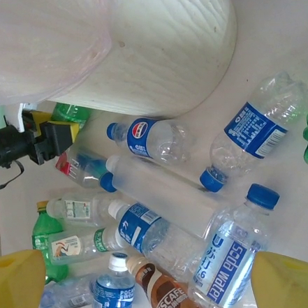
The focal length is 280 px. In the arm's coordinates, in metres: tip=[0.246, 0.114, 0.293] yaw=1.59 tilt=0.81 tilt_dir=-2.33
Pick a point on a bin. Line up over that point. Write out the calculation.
Bin: pixel (153, 61)
Where the gripper would land: (293, 207)
Gap right in the picture ~ -0.093 m
Gap up in the picture ~ 0.145 m
Picture right, in the arm's axes = (cos(yaw), sin(yaw)) = (cos(1.59), sin(1.59)) = (-0.019, 1.000)
Picture up, in the arm's axes = (-sin(yaw), cos(yaw)) = (-1.000, -0.019)
Move = gap right * picture right + gap up * picture up = -0.093 * (-0.019, 1.000) + 0.145 * (-1.000, -0.019) = (-0.143, -0.096) m
Goal = tip + move = (0.246, 0.114) + (-0.143, -0.096) = (0.103, 0.018) m
Distance to move = sqrt((-0.143)**2 + (-0.096)**2) = 0.172 m
Already lined up (within 0.02 m)? 0.172 >= 0.02, so no
